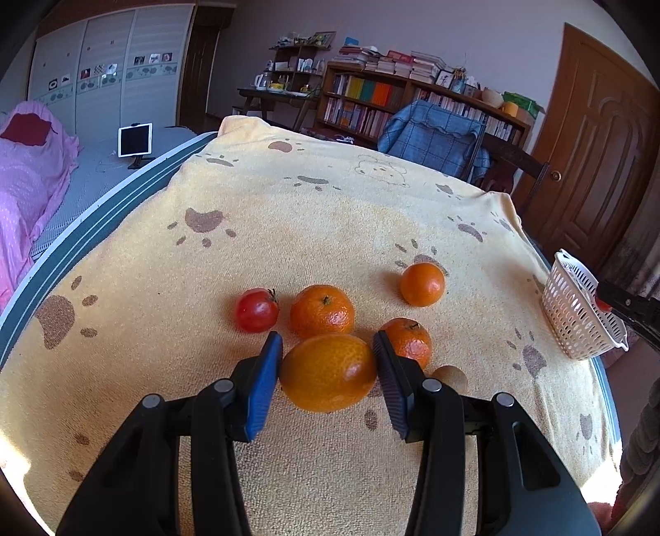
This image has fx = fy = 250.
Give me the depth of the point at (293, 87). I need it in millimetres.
2093 mm.

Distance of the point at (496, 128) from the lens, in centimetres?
104.2 cm.

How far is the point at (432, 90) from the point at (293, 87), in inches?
61.2 in.

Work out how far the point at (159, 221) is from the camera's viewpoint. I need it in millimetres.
202 mm.

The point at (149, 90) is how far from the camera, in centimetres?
201.4 cm.

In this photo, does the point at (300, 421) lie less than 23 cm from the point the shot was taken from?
Yep.

